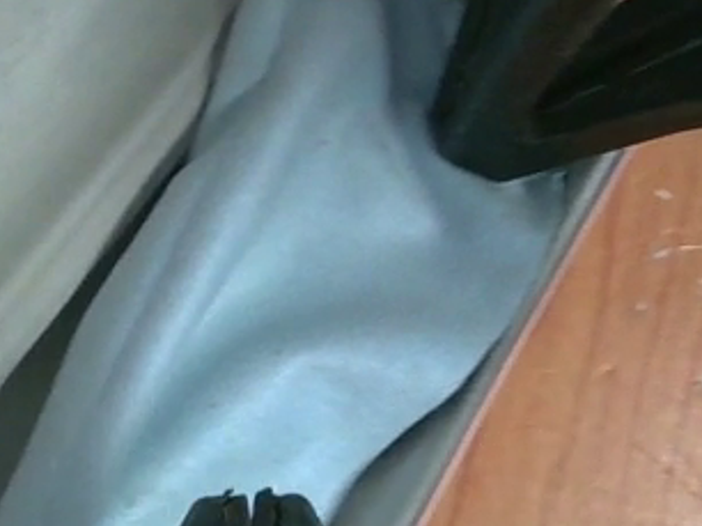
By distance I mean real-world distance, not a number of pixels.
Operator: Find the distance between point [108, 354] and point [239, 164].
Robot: About 35 mm apart.
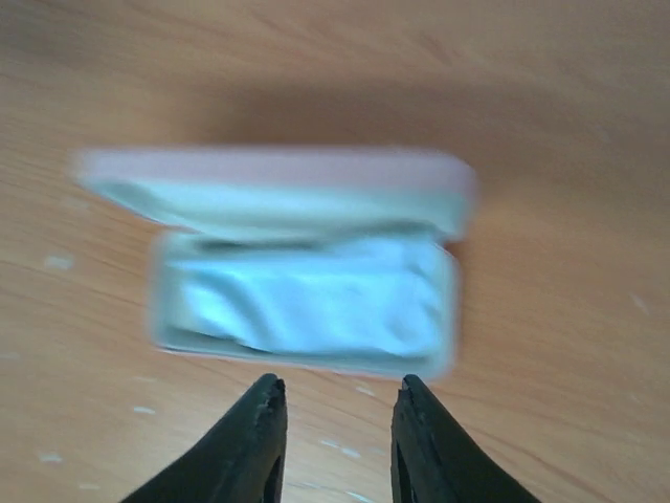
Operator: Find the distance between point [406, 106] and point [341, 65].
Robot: About 45 mm apart.
